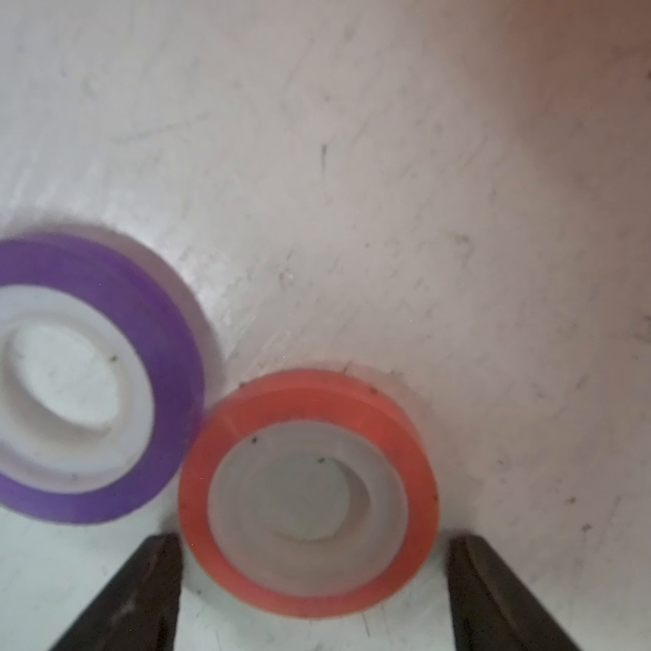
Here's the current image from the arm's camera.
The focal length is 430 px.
[request] A scan reads the image's pixels row by row starting from the top. Which does it reach first, the red roll at (307, 493) or the purple roll at (49, 380)?
[A] the purple roll
[B] the red roll
[reply] A
[request] Scanning the photo from right to left, which object comes up first: the purple roll at (49, 380) or the red roll at (307, 493)?
[A] the red roll
[B] the purple roll
[reply] A
[request] Suppose the robot picks up the red roll at (307, 493), then the purple roll at (49, 380). Which way does its hand move between the picks, right or left?
[A] left
[B] right
[reply] A
